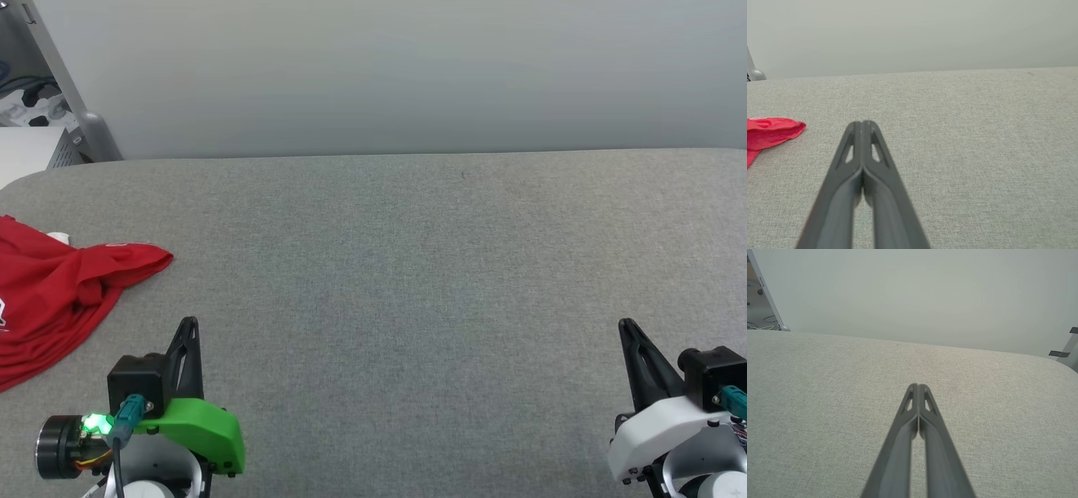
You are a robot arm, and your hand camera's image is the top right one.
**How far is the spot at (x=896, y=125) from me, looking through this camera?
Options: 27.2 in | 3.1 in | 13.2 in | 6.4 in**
13.2 in

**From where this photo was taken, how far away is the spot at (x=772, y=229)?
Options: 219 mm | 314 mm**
219 mm

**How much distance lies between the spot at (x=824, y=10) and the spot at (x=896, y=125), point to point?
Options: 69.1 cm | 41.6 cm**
41.6 cm

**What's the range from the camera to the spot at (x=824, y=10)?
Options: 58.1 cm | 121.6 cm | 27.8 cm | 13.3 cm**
58.1 cm

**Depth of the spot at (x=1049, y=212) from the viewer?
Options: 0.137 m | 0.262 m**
0.262 m

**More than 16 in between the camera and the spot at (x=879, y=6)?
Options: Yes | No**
Yes

